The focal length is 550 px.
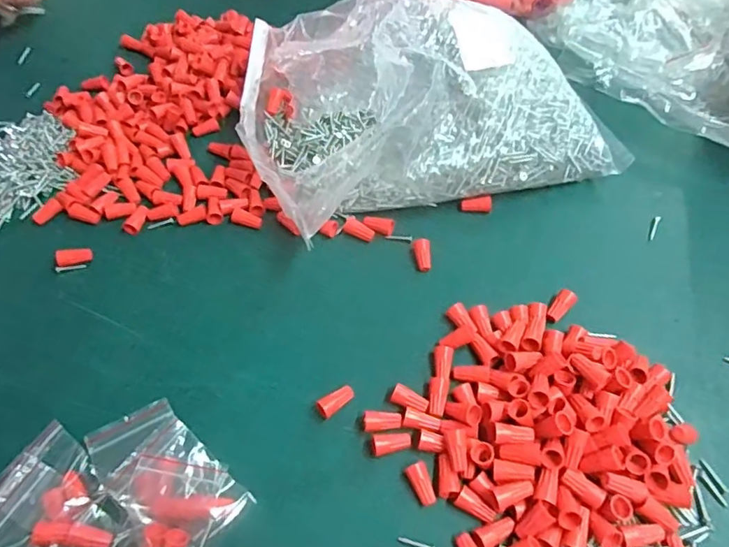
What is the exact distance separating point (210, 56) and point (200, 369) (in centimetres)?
28.9

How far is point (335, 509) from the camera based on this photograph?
0.309 meters

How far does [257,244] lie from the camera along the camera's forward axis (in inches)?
16.00

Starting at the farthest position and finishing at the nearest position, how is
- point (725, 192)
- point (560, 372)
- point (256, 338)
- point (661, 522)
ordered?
point (725, 192)
point (256, 338)
point (560, 372)
point (661, 522)

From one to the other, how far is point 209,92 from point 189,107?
0.077 feet

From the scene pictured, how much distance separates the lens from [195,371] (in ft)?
1.173

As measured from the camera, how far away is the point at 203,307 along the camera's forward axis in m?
0.380

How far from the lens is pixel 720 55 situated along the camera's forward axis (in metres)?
0.457

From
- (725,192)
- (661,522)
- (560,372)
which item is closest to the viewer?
(661,522)

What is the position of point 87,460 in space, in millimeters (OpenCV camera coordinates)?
(-162, 109, 320)

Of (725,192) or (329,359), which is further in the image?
(725,192)

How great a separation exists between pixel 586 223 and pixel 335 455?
24.5 cm

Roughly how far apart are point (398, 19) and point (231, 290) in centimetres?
22.6

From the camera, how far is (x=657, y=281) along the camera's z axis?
375 millimetres

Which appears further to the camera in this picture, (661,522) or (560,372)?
(560,372)

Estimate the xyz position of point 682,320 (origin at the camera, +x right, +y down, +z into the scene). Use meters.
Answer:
(0.208, 0.030, 0.361)

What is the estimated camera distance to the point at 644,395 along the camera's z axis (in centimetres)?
32.1

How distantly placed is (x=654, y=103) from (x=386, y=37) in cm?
21.7

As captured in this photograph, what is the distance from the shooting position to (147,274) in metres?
0.396

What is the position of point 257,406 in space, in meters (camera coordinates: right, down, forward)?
(-0.067, 0.083, 0.345)

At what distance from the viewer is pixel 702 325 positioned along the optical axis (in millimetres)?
359

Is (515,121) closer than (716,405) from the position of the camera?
No

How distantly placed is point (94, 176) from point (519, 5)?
385 mm
